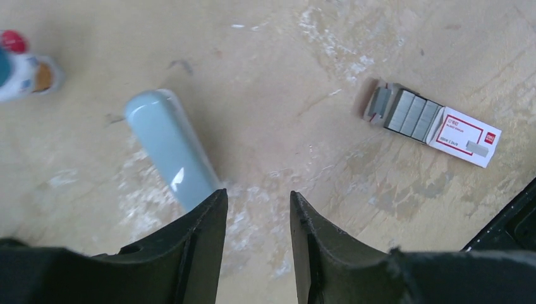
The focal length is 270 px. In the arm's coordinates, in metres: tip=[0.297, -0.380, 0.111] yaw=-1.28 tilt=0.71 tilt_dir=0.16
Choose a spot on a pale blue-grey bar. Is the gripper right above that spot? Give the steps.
Pale blue-grey bar: at (170, 149)
Where the gripper would land: (249, 166)
Offset right in the picture ≈ -0.056 m
Offset up in the picture ≈ 0.021 m
Picture right, in the arm's axes = (cos(yaw), sin(yaw)) = (cos(-1.28), sin(-1.28)) = (0.287, -0.958)
Picture up, in the arm's axes = (-sin(yaw), cos(yaw)) = (0.958, 0.287)
Move = offset right * picture right + offset up * picture up = -0.056 * (0.287, -0.958) + 0.021 * (0.958, 0.287) = (0.004, 0.060) m
New position = tip + move = (0.297, -0.380) + (0.004, 0.060) = (0.301, -0.320) m
Distance to move = sqrt(0.004^2 + 0.060^2) = 0.060 m
Lined up (within 0.02 m)? 0.060 >= 0.02, so no
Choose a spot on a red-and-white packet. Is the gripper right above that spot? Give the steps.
Red-and-white packet: at (464, 133)
Where the gripper would land: (249, 166)
Offset right in the picture ≈ 0.200 m
Offset up in the picture ≈ 0.031 m
Picture right, in the arm's axes = (cos(yaw), sin(yaw)) = (cos(-1.28), sin(-1.28)) = (0.287, -0.958)
Picture up, in the arm's axes = (-sin(yaw), cos(yaw)) = (0.958, 0.287)
Move = offset right * picture right + offset up * picture up = 0.200 * (0.287, -0.958) + 0.031 * (0.958, 0.287) = (0.087, -0.183) m
New position = tip + move = (0.297, -0.380) + (0.087, -0.183) = (0.384, -0.563) m
Distance to move = sqrt(0.087^2 + (-0.183)^2) = 0.203 m
Lined up (within 0.02 m)? 0.203 >= 0.02, so no
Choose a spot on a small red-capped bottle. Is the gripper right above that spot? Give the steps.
Small red-capped bottle: at (19, 66)
Where the gripper would land: (249, 166)
Offset right in the picture ≈ -0.140 m
Offset up in the picture ≈ 0.072 m
Picture right, in the arm's axes = (cos(yaw), sin(yaw)) = (cos(-1.28), sin(-1.28)) = (0.287, -0.958)
Picture up, in the arm's axes = (-sin(yaw), cos(yaw)) = (0.958, 0.287)
Move = offset right * picture right + offset up * picture up = -0.140 * (0.287, -0.958) + 0.072 * (0.958, 0.287) = (0.029, 0.155) m
New position = tip + move = (0.297, -0.380) + (0.029, 0.155) = (0.326, -0.225) m
Distance to move = sqrt(0.029^2 + 0.155^2) = 0.158 m
Lined up (within 0.02 m)? 0.158 >= 0.02, so no
